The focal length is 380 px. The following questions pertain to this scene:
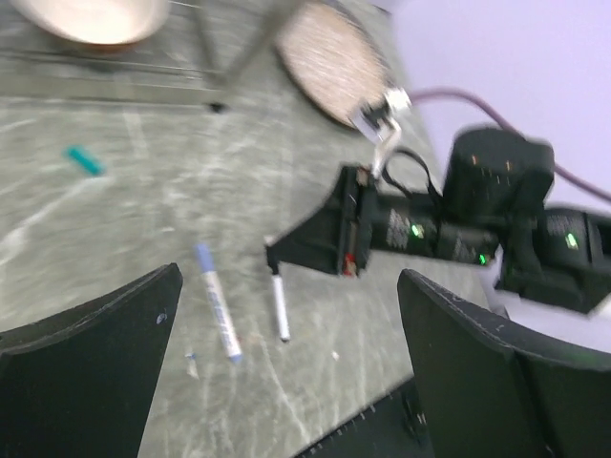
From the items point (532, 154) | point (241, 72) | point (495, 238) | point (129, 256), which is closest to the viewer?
point (532, 154)

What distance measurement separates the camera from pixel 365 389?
46.6 cm

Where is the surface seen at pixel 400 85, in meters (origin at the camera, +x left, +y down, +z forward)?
(-0.201, -0.306, 0.779)

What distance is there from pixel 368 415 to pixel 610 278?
0.303 metres

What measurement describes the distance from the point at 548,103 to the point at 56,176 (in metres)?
0.753

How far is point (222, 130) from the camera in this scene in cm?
44.8

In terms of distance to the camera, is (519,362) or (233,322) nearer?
(519,362)

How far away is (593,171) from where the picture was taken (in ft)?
2.047

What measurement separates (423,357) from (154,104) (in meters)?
0.388

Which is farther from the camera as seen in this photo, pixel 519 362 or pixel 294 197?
pixel 294 197

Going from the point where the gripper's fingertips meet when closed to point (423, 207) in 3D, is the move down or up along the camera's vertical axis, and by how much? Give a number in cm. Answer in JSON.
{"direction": "up", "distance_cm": 3.8}

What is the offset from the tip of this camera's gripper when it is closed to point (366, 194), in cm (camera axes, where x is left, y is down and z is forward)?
(-5.8, -4.9, 16.8)

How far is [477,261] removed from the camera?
313 millimetres

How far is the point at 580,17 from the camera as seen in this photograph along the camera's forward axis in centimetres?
61.1

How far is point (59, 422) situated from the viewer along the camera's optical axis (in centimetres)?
7.7

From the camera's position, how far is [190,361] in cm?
34.4

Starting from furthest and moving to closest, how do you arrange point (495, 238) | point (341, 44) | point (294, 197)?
point (341, 44) → point (294, 197) → point (495, 238)

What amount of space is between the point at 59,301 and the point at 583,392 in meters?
0.339

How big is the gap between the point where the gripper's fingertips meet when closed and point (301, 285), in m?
0.307

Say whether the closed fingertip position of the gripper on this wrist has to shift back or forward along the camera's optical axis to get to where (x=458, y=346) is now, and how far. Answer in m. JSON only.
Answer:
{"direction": "back", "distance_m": 0.059}

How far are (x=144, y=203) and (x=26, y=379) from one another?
31.7cm

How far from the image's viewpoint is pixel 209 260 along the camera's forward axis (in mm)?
378

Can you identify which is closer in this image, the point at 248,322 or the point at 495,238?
the point at 495,238

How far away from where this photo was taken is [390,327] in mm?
530

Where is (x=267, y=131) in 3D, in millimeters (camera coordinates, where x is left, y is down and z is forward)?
(48, -133, 494)

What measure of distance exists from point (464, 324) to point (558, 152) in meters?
0.721

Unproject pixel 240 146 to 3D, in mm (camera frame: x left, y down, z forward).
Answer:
(78, -104, 457)
